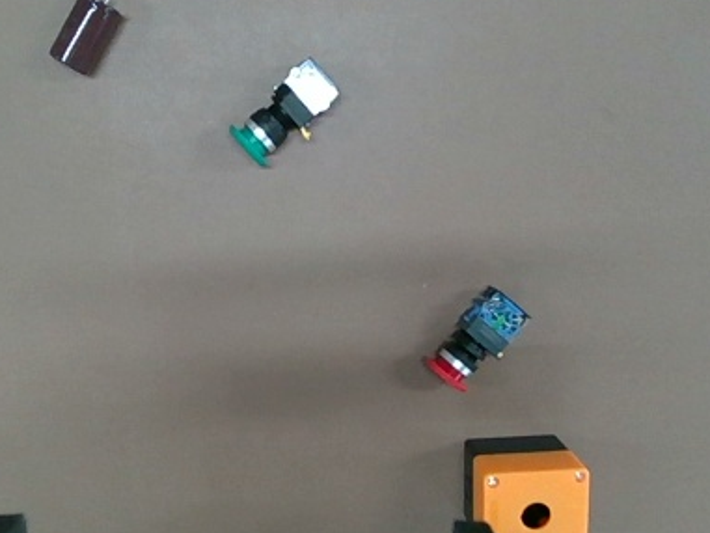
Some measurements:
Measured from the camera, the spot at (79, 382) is 55.2 cm away.
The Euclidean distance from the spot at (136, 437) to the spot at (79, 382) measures 6.3 cm.
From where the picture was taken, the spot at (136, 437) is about 56.4 cm away.
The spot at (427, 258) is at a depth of 55.9 cm.
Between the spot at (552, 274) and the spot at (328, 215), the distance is 17.9 cm.
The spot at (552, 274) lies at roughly 57.0 cm from the camera.
